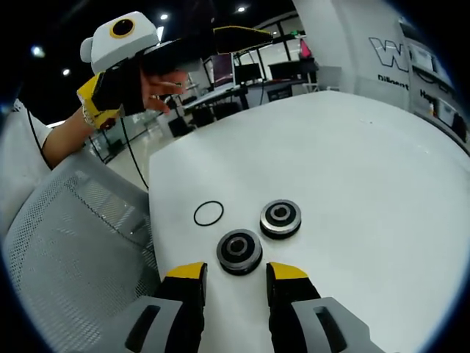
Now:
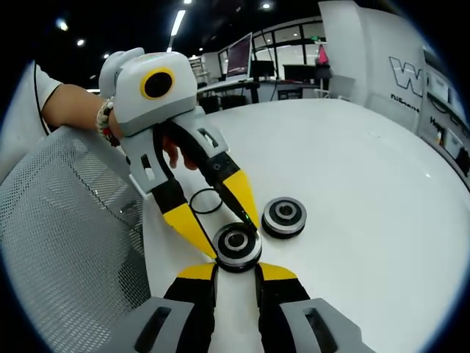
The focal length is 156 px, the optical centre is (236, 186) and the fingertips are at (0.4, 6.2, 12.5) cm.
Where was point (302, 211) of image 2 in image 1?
[296, 210]
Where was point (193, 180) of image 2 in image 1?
[195, 195]
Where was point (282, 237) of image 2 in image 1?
[279, 238]
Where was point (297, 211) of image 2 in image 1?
[291, 211]
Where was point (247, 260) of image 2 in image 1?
[248, 262]
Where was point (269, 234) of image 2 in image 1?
[267, 236]
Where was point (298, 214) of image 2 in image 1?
[292, 214]
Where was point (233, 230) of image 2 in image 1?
[234, 237]
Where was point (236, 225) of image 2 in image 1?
[235, 232]
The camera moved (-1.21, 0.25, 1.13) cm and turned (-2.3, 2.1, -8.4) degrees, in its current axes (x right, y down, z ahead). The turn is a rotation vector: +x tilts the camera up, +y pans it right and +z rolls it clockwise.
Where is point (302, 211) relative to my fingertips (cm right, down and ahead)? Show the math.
Match in image 1: (296, 210)
Lens distortion: too large to triangulate
Estimated depth: about 13.8 cm
Right of the camera: about 6.2 cm
Down from the camera: about 2.4 cm
Offset = (right, down, depth) - fingertips = (6.2, 2.4, 13.8) - (0.4, 6.2, 12.5) = (5.8, -3.8, 1.3) cm
Is that point where the fingertips would close? no
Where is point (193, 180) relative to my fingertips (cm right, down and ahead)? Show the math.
Match in image 1: (195, 195)
Lens distortion: small
With the camera's turn undone = (195, 195) rotated by (2.3, -2.1, 8.4) degrees = (188, 182)
Parallax in x = 188 - 193 = -5 px, too small to triangulate
Estimated depth: about 22.7 cm
Right of the camera: about -6.5 cm
Down from the camera: about -0.9 cm
Offset = (right, down, depth) - fingertips = (-6.5, -0.9, 22.7) - (0.4, 6.2, 12.5) = (-6.9, -7.1, 10.2) cm
Is that point where the fingertips would close? no
